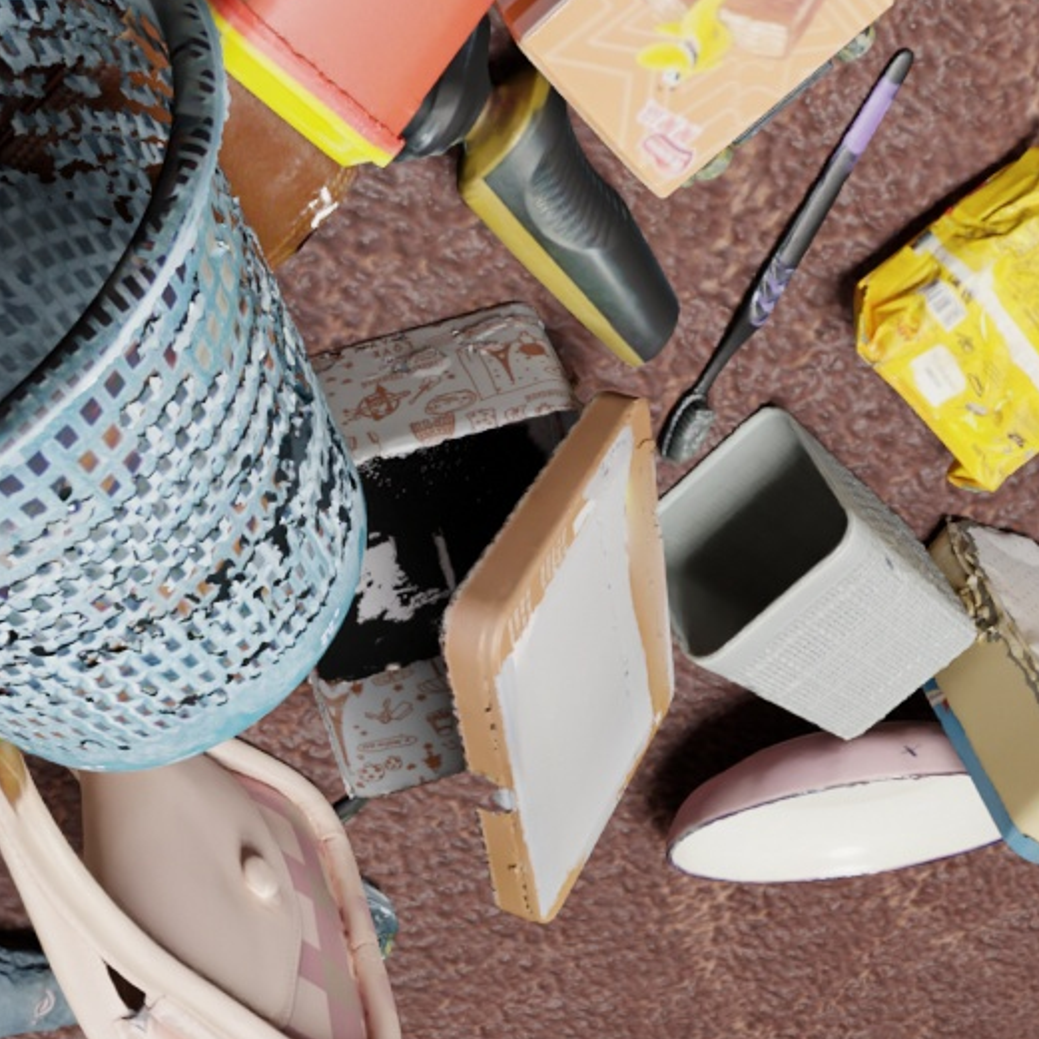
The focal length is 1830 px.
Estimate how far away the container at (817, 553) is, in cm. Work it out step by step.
Opposite edges: (685, 475), (907, 699)
Physical span across the line of sight: about 13.5 cm
Span in the image = sqrt((907 - 685)^2 + (699 - 475)^2) = 315 px
Depth = focal length * physical span / span in the image = 1830 * 13.5 / 315 = 78.4 cm
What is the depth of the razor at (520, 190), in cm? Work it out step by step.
Opposite edges: (428, 94), (678, 319)
Physical span across the line of sight: about 12.1 cm
Span in the image = sqrt((678 - 428)^2 + (319 - 94)^2) = 336 px
Depth = focal length * physical span / span in the image = 1830 * 12.1 / 336 = 65.9 cm
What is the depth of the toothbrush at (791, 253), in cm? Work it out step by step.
Opposite edges: (892, 57), (668, 462)
Physical span across the line of sight: about 18.1 cm
Span in the image = sqrt((892 - 668)^2 + (462 - 57)^2) = 463 px
Depth = focal length * physical span / span in the image = 1830 * 18.1 / 463 = 71.5 cm
